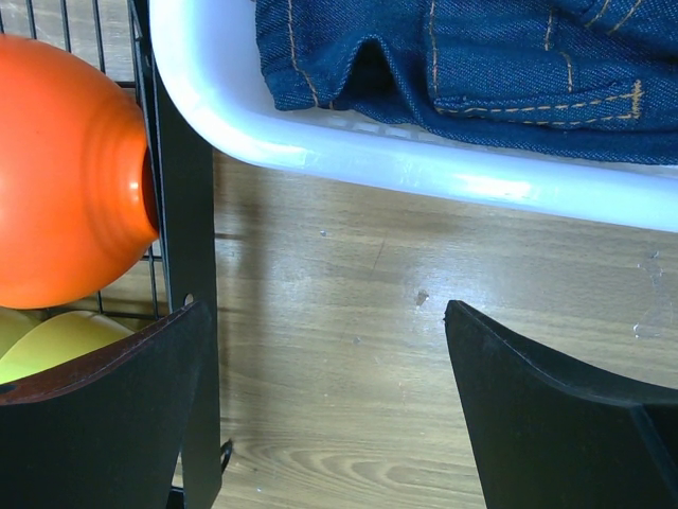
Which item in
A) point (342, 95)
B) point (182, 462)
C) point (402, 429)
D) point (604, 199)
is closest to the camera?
point (604, 199)

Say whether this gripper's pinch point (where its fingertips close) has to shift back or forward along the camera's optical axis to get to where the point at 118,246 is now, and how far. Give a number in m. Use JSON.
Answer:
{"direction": "forward", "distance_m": 0.018}

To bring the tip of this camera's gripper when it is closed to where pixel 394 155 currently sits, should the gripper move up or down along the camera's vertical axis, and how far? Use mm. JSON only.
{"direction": "up", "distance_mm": 49}

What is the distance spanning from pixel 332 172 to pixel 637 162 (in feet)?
0.295

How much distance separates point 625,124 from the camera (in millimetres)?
120

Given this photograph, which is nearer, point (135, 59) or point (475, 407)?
point (475, 407)

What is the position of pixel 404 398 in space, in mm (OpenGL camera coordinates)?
(39, -88, -258)

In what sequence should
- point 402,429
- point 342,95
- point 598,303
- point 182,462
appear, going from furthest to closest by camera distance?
point 402,429 > point 598,303 > point 182,462 > point 342,95

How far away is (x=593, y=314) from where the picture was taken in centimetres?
22.8

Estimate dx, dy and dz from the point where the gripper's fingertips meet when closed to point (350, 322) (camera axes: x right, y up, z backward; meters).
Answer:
(0.011, -0.020, -0.100)

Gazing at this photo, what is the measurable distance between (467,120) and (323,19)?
0.066 m

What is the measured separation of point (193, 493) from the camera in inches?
8.61

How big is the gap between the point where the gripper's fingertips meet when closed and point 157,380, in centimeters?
6.0

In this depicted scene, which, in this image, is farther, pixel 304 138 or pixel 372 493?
pixel 372 493

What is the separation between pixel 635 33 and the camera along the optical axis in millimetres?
114

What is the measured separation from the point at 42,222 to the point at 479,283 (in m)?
0.203

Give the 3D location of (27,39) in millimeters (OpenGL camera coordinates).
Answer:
(-121, 83, -158)

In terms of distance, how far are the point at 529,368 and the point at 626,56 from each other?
98 mm

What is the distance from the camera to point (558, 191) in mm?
115

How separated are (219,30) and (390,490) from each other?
0.282m

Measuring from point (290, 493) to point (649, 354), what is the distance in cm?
24.4

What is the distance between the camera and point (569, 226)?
0.712 feet

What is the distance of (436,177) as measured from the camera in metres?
0.118

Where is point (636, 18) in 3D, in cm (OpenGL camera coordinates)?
(7.9, 6.4, -11.1)

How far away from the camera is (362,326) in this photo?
0.814 ft

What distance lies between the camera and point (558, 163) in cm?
11.7
